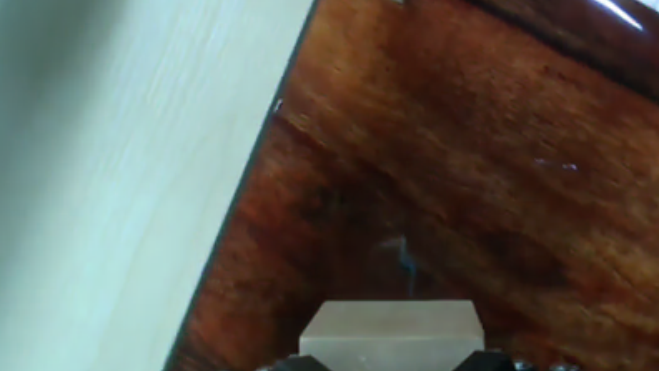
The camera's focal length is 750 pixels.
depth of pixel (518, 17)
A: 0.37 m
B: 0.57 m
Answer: B
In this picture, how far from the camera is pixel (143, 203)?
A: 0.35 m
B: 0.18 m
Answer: A
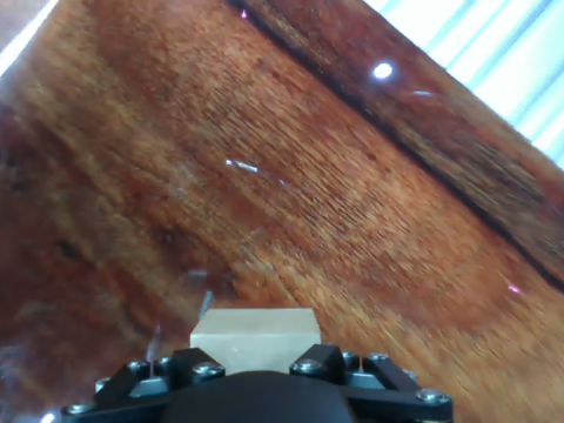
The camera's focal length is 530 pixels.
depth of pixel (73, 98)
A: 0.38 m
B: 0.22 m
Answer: A
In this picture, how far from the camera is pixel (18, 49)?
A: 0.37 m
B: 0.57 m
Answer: A
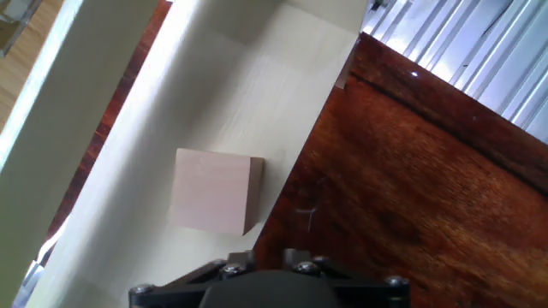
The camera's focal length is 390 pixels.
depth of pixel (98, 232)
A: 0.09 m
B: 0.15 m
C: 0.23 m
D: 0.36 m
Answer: D
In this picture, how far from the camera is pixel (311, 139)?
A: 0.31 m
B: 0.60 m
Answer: B
